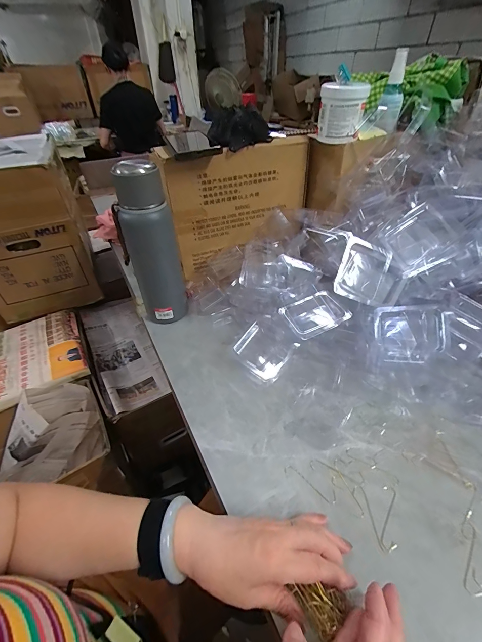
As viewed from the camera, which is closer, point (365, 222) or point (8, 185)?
point (365, 222)

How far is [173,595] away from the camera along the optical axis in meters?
0.400

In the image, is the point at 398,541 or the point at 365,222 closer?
the point at 398,541

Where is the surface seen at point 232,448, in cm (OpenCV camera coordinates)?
(-1.2, 16.6, 38.0)

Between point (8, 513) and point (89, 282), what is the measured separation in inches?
37.72

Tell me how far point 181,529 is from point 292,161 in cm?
59.9

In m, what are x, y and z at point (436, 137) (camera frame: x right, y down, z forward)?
(0.359, -0.336, 0.534)

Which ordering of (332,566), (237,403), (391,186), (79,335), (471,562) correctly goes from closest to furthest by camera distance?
(332,566)
(471,562)
(237,403)
(391,186)
(79,335)

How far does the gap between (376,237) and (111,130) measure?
2568mm

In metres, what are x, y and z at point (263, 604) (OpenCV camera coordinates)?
(0.019, 0.245, 0.252)

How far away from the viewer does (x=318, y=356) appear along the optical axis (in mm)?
495

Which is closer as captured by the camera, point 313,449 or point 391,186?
point 313,449

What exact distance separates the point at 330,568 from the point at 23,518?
11.54 inches

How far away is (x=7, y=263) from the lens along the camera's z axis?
3.075 feet

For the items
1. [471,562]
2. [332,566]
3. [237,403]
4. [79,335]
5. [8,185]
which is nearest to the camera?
[332,566]

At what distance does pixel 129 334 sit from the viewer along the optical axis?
1092mm

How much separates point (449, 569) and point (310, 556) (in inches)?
5.86

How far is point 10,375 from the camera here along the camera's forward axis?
0.856 m

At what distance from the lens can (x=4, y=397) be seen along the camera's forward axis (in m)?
0.798

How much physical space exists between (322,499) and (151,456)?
2.633ft

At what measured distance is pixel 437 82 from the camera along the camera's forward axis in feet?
1.766

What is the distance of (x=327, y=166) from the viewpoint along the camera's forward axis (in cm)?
56.1

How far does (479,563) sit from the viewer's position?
288 millimetres
